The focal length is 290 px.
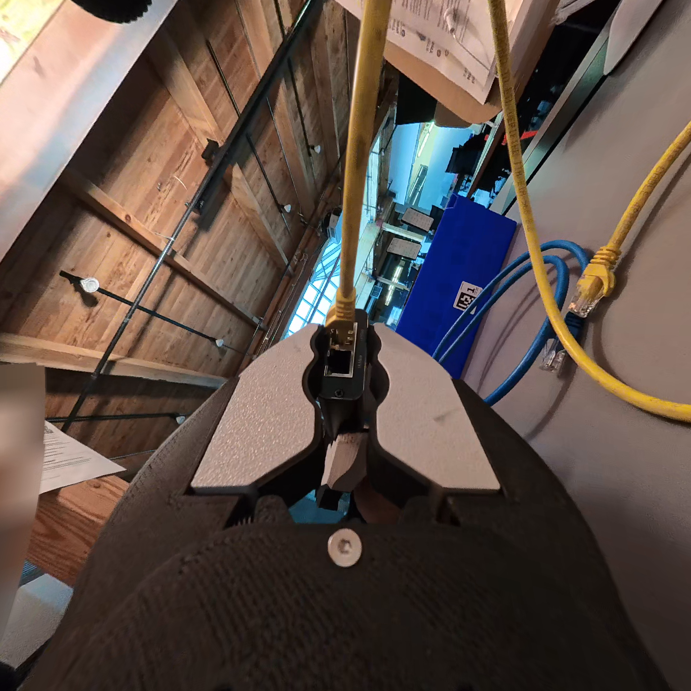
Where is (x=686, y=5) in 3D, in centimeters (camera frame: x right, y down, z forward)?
(24.4, -24.4, 20.8)

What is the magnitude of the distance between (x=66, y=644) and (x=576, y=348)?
0.196 meters

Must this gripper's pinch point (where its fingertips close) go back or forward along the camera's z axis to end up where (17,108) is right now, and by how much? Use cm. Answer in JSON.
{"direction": "forward", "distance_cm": 125.1}

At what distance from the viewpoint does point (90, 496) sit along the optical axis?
773 mm

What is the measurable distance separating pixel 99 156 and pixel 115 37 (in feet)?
3.896

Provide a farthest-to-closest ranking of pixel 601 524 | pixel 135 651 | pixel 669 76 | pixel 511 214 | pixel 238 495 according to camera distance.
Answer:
1. pixel 511 214
2. pixel 669 76
3. pixel 601 524
4. pixel 238 495
5. pixel 135 651

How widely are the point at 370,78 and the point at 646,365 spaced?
151 millimetres

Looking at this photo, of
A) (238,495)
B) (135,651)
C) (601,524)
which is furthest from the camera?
(601,524)

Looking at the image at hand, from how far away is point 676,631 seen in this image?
0.080m

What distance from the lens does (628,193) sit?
0.606ft

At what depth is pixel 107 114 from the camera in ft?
7.263

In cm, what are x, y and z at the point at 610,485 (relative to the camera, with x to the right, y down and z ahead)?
(10.7, 5.6, 11.7)

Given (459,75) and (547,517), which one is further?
(459,75)

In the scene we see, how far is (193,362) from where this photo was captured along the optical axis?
4.422 meters

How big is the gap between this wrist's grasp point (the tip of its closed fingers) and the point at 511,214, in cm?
47.9

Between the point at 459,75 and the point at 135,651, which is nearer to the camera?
the point at 135,651

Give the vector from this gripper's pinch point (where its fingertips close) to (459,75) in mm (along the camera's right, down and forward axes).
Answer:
(134, -309, 195)

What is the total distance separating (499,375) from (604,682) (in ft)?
0.835

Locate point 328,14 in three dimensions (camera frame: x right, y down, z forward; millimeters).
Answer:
(-241, -4573, 4006)

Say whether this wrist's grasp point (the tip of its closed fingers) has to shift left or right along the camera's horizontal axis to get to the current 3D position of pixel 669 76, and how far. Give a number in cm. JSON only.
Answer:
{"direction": "right", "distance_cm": 21.5}

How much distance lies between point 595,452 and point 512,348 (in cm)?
14.5

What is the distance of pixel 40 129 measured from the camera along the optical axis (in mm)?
1286

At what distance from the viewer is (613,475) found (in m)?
0.117

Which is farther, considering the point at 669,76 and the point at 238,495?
the point at 669,76

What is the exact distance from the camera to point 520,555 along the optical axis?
0.051 m

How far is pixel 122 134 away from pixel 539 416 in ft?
11.173

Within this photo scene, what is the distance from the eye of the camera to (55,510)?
2.376ft
